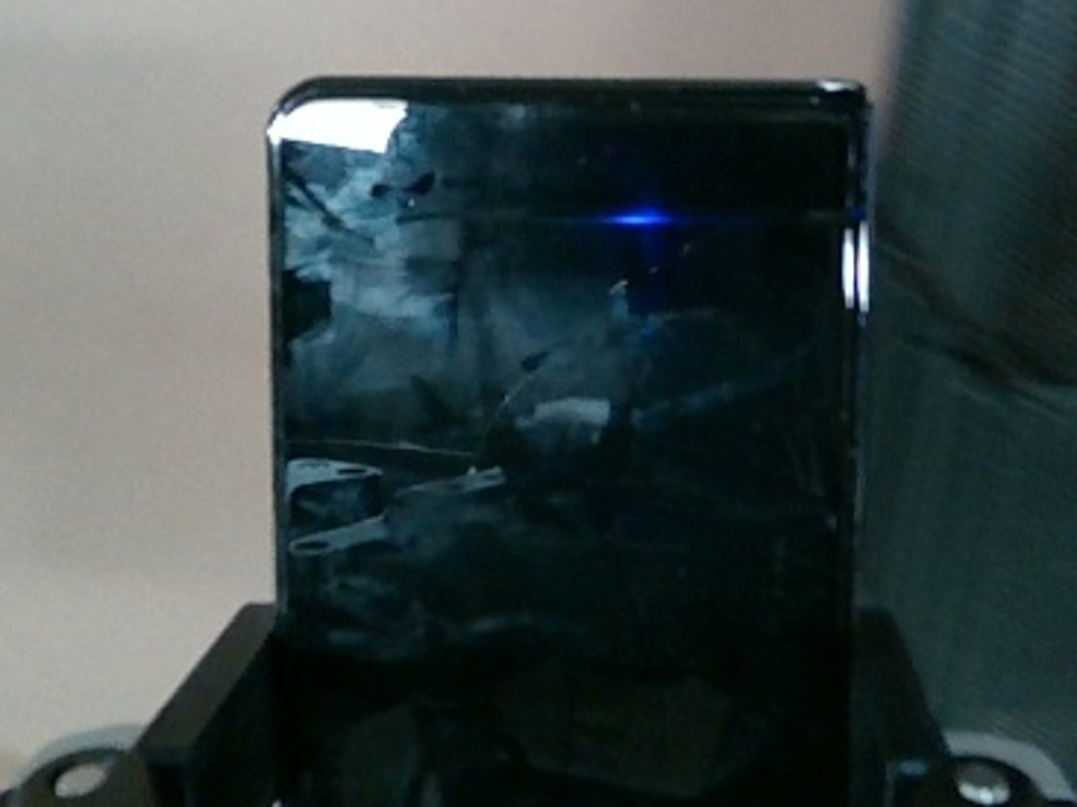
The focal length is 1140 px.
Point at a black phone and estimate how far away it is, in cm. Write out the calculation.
Position in the image: (567, 303)
Edges: (277, 510), (852, 510)
Apparent span = 852 - 277 = 575 px
Actual span ≈ 7.1 cm
Distance from the camera = focal length · actual span / apparent span = 1140 · 7.1 / 575 = 14.1 cm
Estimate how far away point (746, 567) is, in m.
0.135
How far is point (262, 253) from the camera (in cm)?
34.9
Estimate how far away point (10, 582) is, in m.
0.373
